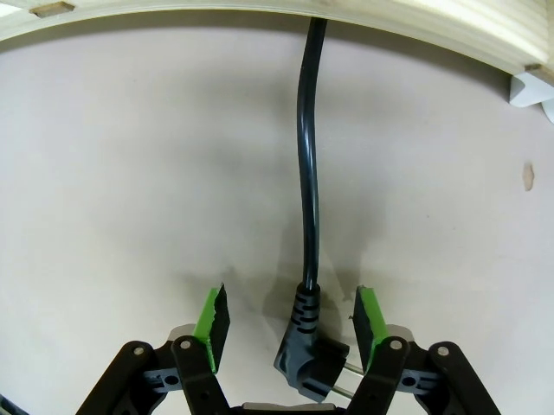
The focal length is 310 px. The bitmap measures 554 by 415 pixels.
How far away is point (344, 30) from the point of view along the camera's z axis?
0.421ft

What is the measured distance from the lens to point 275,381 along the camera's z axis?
0.594 ft

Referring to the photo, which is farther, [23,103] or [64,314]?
[64,314]

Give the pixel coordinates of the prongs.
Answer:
(355, 369)

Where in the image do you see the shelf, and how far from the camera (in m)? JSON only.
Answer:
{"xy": [415, 21], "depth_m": 0.075}

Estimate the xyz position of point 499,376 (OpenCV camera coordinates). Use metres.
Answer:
(0.169, 0.123, 0.172)

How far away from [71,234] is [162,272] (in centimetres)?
6.8

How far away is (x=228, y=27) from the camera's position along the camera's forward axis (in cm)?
13.1

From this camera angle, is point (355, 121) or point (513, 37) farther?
point (355, 121)

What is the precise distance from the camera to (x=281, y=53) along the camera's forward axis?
0.439 feet

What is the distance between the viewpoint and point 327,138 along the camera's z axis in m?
0.143

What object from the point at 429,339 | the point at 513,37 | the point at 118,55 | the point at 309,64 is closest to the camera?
the point at 513,37

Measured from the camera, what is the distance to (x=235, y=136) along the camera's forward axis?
14.6cm

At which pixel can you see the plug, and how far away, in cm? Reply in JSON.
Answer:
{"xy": [305, 358], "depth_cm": 14.4}

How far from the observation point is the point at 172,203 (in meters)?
0.157

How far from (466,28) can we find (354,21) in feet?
0.120

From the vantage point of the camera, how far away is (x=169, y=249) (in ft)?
0.536

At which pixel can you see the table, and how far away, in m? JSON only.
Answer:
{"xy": [105, 173], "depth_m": 0.156}

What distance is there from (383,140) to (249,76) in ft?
0.231

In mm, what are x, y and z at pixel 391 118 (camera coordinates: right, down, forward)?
(54, -46, 138)

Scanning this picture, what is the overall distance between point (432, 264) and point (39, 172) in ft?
0.798

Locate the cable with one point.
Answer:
(307, 173)
